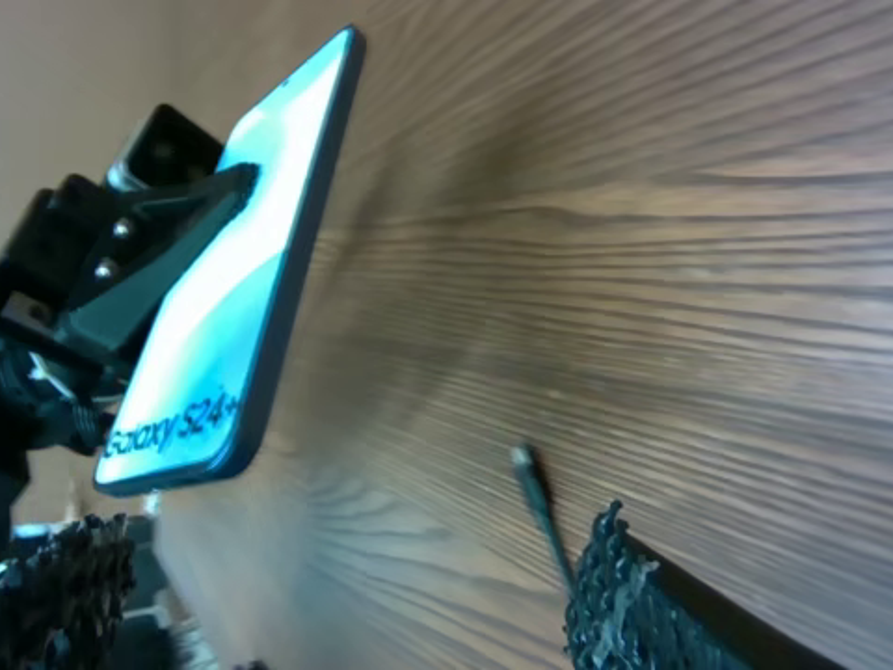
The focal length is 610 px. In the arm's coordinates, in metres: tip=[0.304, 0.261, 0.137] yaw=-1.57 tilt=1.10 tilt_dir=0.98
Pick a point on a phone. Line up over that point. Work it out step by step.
Phone: pixel (190, 421)
Spot straight below the gripper: (805, 482)
Offset right in the picture ≈ -0.060 m
Offset up in the picture ≈ 0.018 m
Picture right, in the arm's axes = (cos(yaw), sin(yaw)) = (cos(-1.57), sin(-1.57)) = (0.001, -1.000)
Picture up, in the arm's axes = (-sin(yaw), cos(yaw)) = (1.000, 0.001)
Move = offset right × picture right + offset up × picture up = -0.060 × (0.001, -1.000) + 0.018 × (1.000, 0.001) = (0.018, 0.060) m
Target = tip + move = (0.304, 0.261) + (0.018, 0.060) = (0.322, 0.321) m
Length of the move = √(0.018² + 0.060²) = 0.063 m
Lined up already (within 0.02 m)? 0.063 ≥ 0.02, so no
